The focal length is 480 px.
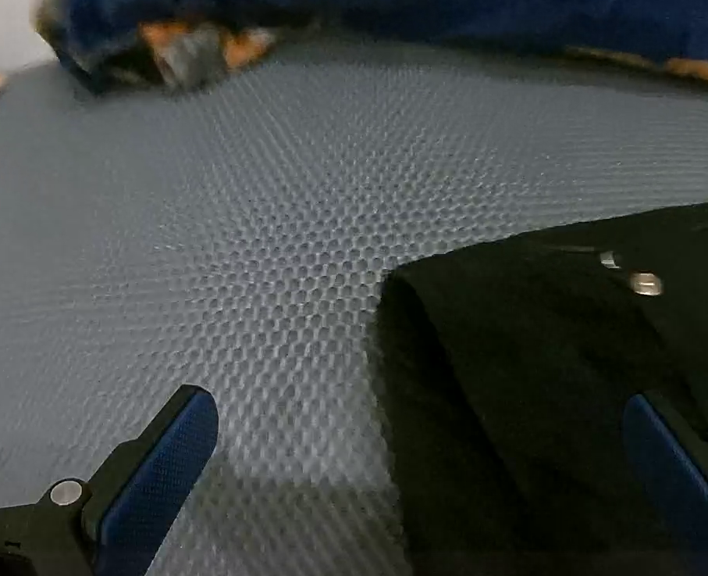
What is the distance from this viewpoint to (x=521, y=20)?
212 millimetres

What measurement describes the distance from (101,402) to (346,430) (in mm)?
98

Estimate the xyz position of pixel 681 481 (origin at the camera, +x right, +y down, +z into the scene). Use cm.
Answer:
(6.1, 3.9, 7.1)

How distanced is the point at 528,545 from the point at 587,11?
9.60 inches

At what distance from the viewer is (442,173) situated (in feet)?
0.692

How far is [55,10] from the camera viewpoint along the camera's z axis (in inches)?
8.46

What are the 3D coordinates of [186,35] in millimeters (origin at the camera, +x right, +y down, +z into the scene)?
(-100, -140, 236)

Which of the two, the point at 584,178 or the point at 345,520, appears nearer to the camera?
the point at 345,520

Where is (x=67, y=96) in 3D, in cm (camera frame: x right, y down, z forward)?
(-19.6, -12.0, 26.1)

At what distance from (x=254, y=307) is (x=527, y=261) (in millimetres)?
103

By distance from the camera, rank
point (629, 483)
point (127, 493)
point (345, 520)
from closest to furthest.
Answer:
1. point (127, 493)
2. point (629, 483)
3. point (345, 520)

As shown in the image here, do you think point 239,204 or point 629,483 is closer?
point 629,483

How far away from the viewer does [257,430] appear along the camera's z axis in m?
0.162

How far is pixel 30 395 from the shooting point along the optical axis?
0.169 meters

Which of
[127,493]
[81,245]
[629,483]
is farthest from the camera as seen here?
[81,245]

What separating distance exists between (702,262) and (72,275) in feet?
0.906

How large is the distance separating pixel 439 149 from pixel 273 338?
116mm

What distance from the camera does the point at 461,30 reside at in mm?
229

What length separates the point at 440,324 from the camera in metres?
0.150

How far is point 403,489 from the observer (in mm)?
145

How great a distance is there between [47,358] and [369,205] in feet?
0.521

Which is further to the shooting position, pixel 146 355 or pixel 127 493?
pixel 146 355

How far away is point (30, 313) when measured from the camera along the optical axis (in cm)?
18.8
